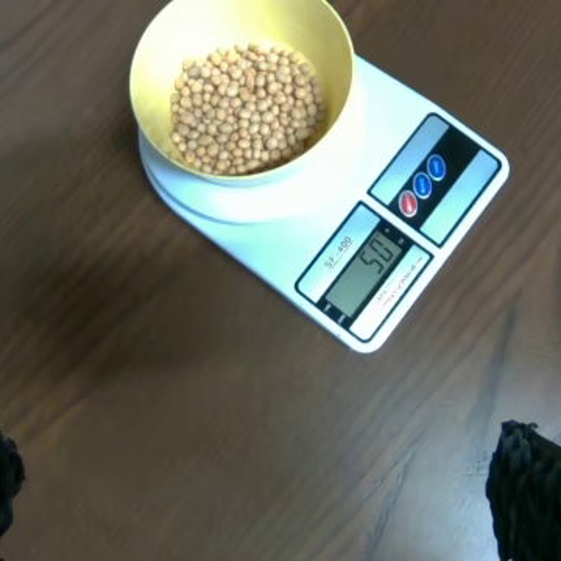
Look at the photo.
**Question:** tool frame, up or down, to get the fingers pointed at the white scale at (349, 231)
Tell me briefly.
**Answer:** Shift down.

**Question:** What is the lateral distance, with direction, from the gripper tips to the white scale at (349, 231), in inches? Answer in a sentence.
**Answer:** The side offset from the fingertips to the white scale at (349, 231) works out to 2.2 in right.

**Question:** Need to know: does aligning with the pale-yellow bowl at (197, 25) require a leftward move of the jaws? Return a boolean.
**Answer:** True

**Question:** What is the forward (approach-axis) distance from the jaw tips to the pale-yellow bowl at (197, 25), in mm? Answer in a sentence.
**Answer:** The approach-axis offset between the TCP and the pale-yellow bowl at (197, 25) is 255 mm.

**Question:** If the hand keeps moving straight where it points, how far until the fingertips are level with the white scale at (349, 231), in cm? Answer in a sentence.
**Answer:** Along the gripper's pointing direction, the white scale at (349, 231) lies ahead of the fingertips by 21.5 cm.

